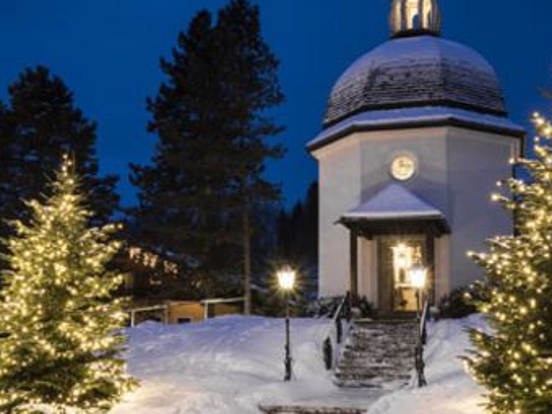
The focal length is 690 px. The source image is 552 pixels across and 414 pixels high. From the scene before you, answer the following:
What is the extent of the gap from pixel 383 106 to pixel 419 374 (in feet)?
43.5

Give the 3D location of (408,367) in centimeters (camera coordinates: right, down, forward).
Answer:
(338, 410, 1758)

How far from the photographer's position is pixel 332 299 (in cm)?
2507

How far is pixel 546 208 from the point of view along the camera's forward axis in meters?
11.5

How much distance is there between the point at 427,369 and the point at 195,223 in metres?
18.4

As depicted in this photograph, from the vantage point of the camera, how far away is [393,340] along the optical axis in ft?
64.1

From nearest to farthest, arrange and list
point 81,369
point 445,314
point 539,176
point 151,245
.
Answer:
point 539,176 → point 81,369 → point 445,314 → point 151,245

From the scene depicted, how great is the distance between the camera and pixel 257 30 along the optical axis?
117 ft

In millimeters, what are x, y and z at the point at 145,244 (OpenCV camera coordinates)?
(-6851, 1959, 36329)

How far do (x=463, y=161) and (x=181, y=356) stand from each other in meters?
12.6

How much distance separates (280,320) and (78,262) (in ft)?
31.2

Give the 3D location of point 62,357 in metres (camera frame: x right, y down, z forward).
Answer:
(-4.30, 3.04, 13.93)

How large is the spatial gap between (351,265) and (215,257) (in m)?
12.1

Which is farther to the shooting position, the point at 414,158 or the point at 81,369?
the point at 414,158

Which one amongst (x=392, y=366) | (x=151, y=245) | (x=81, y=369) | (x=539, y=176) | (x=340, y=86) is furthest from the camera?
(x=151, y=245)

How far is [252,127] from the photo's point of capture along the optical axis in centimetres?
3290

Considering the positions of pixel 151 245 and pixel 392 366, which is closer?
pixel 392 366

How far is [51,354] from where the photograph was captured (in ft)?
45.0

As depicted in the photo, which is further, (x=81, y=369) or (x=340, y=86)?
(x=340, y=86)

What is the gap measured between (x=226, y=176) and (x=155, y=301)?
29.3 ft

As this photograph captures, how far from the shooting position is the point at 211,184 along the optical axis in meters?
33.4

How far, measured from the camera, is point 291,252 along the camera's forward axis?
244ft

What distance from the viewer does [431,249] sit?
75.4ft
